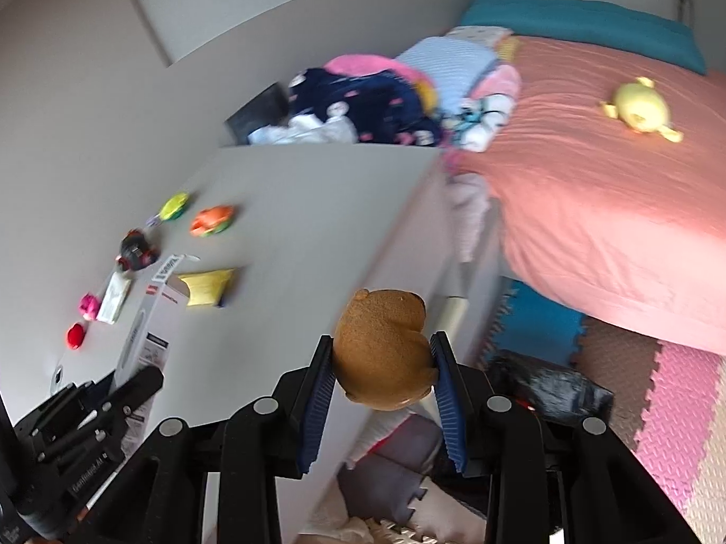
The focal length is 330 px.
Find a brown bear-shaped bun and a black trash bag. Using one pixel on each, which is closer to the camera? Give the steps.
Brown bear-shaped bun: at (385, 368), depth ~ 10.3 cm
Black trash bag: at (561, 394), depth ~ 62.2 cm
Comparison: 10.3 < 62.2
Answer: brown bear-shaped bun
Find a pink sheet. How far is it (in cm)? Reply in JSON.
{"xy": [649, 234], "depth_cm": 54.2}
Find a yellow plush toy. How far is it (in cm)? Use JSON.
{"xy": [638, 103], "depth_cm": 61.7}
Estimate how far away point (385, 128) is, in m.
0.560
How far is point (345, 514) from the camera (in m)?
0.661
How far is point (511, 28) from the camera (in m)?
1.257
